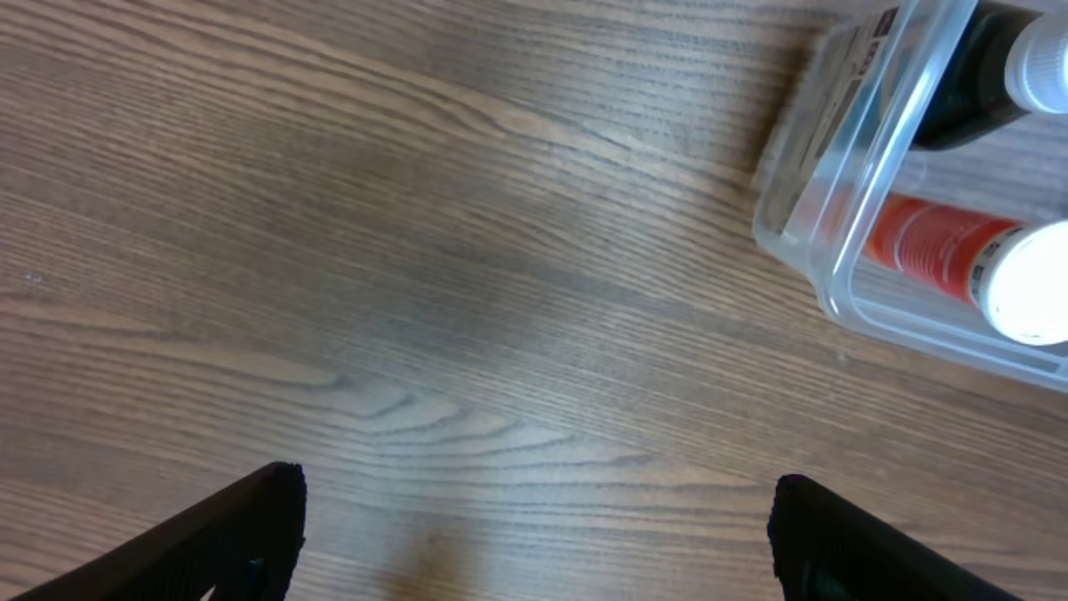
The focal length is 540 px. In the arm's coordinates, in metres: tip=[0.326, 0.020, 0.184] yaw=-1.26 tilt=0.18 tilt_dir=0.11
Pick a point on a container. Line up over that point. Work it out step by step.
Container: at (836, 161)
Going straight down, the gripper lands at: (521, 264)
Gap right in the picture ~ 0.115 m
Gap up in the picture ~ 0.055 m
Picture right, in the arm's axes = (cos(yaw), sin(yaw)) = (cos(-1.26), sin(-1.26)) = (0.306, -0.952)
Picture up, in the arm's axes = (-sin(yaw), cos(yaw)) = (0.952, 0.306)
Move = gap right * picture right + gap up * picture up = 0.115 * (0.306, -0.952) + 0.055 * (0.952, 0.306) = (0.088, -0.093) m
Target = tip + move = (0.326, 0.020) + (0.088, -0.093) = (0.414, -0.073) m
Length of the move = sqrt(0.088**2 + (-0.093)**2) = 0.128 m
Lined up before the move (within 0.02 m)? 0.128 >= 0.02, so no
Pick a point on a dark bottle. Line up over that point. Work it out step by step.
Dark bottle: at (1003, 82)
Going straight down, the gripper lands at: (521, 264)
Gap right in the picture ~ 0.147 m
Gap up in the picture ~ 0.080 m
Picture right, in the arm's axes = (cos(yaw), sin(yaw)) = (cos(-1.26), sin(-1.26)) = (0.306, -0.952)
Picture up, in the arm's axes = (-sin(yaw), cos(yaw)) = (0.952, 0.306)
Move = gap right * picture right + gap up * picture up = 0.147 * (0.306, -0.952) + 0.080 * (0.952, 0.306) = (0.121, -0.115) m
Target = tip + move = (0.326, 0.020) + (0.121, -0.115) = (0.447, -0.095) m
Length of the move = sqrt(0.121**2 + (-0.115)**2) = 0.167 m
Lined up before the move (within 0.02 m)? 0.167 >= 0.02, so no
